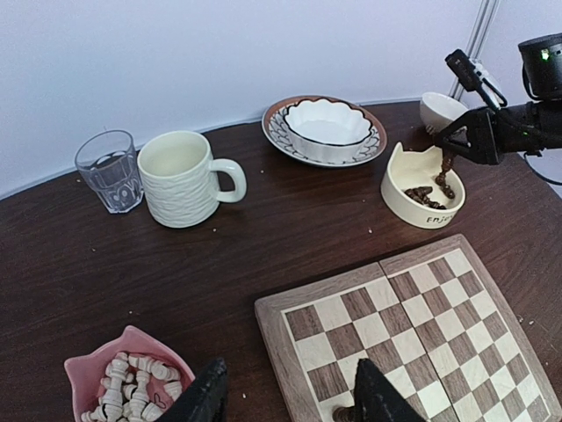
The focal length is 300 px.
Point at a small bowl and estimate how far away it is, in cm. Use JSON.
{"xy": [328, 131], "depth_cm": 48.6}
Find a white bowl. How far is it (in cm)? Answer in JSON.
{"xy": [450, 110], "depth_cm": 54.8}
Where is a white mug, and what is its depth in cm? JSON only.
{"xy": [167, 160], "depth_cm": 35.7}
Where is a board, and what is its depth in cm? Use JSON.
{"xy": [424, 311], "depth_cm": 28.3}
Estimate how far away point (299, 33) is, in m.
0.452
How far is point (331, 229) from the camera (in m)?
0.376
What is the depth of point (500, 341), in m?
0.259
